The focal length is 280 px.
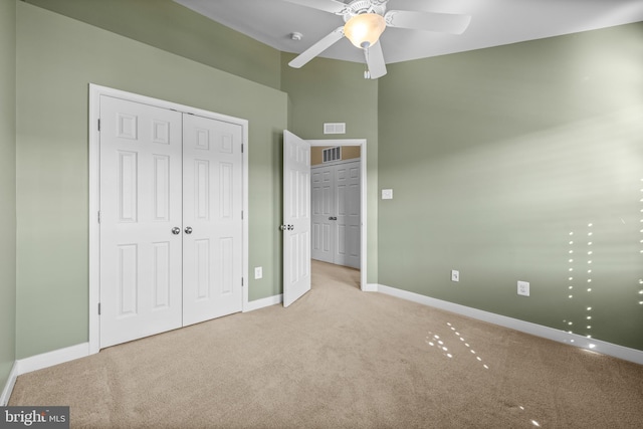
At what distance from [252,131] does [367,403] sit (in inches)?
105

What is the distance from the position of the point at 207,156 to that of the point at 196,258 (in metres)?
0.99

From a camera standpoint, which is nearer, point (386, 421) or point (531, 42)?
point (386, 421)

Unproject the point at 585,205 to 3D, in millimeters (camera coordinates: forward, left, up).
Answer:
(2359, -2198, 75)

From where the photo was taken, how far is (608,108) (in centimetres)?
227

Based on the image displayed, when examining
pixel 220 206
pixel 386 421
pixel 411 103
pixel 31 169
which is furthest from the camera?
pixel 411 103

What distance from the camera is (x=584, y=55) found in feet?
7.79

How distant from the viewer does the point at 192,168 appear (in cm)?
265

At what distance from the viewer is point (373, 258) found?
150 inches

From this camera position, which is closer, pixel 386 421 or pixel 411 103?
pixel 386 421

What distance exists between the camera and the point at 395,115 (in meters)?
3.60

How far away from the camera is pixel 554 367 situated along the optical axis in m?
2.02

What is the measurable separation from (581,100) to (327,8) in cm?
227

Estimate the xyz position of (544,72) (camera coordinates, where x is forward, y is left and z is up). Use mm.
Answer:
(2543, -1999, 1272)

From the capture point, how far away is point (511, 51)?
2.71 metres

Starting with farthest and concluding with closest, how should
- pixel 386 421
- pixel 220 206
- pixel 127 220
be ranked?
pixel 220 206
pixel 127 220
pixel 386 421

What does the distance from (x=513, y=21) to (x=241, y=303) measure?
3.67 m

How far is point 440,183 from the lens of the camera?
324 cm

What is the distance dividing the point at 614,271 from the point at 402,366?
188cm

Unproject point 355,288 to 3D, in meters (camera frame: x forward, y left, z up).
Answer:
(3.93, -0.47, -1.03)

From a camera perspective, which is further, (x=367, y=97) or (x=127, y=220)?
(x=367, y=97)

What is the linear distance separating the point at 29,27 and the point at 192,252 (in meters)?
1.94

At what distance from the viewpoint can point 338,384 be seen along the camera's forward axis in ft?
5.89
